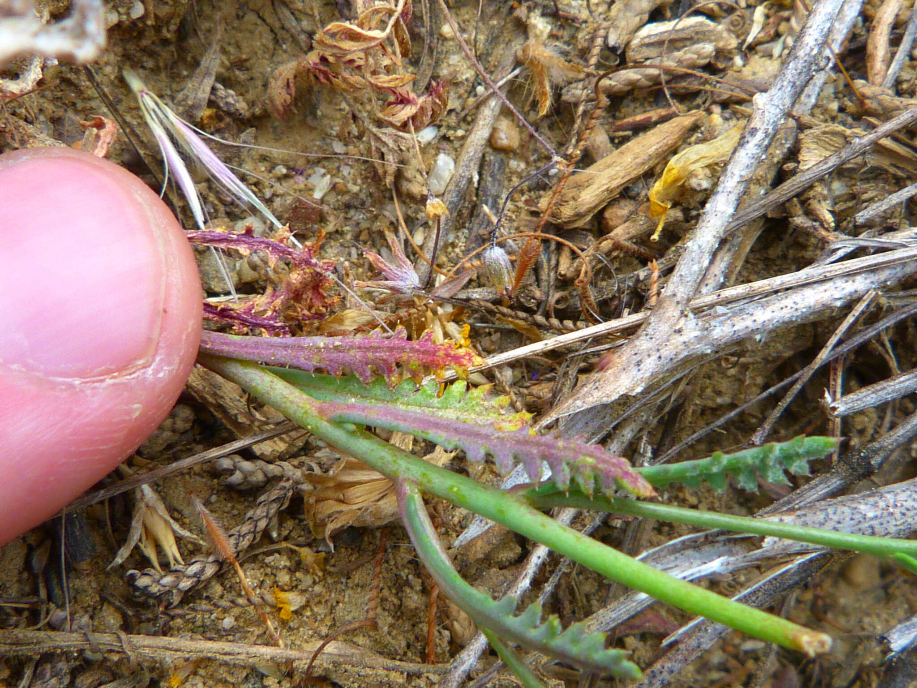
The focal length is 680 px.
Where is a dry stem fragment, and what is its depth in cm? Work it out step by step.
Location: (213, 561)
Edges: (148, 595), (293, 490)
Size in the image = sqrt((293 - 148)^2 + (595 - 490)^2) = 179 px
True size: about 1.3 cm
Distance from the camera = focal length * true size / size in the image = 680 * 1.3 / 179 = 4.9 cm
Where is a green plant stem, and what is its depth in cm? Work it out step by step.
Location: (514, 511)
Edges: (203, 359), (826, 648)
Size in the image = sqrt((826 - 203)^2 + (648 - 359)^2) = 687 px
True size: about 3.7 cm
Distance from the camera = focal length * true size / size in the image = 680 * 3.7 / 687 = 3.7 cm
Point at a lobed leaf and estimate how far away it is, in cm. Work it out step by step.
Location: (503, 446)
Edges: (322, 402), (652, 487)
Size in the image = sqrt((652 - 322)^2 + (487 - 402)^2) = 341 px
True size: about 1.9 cm
Distance from the camera = focal length * true size / size in the image = 680 * 1.9 / 341 = 3.8 cm
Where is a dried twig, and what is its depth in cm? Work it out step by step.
Location: (182, 465)
Edges: (64, 509), (295, 425)
Size in the image = sqrt((295 - 64)^2 + (509 - 425)^2) = 246 px
True size: about 1.8 cm
Distance from the camera = focal length * true size / size in the image = 680 * 1.8 / 246 = 5.0 cm
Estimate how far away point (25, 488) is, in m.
0.039
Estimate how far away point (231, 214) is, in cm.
5.8
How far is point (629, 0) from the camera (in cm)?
6.0
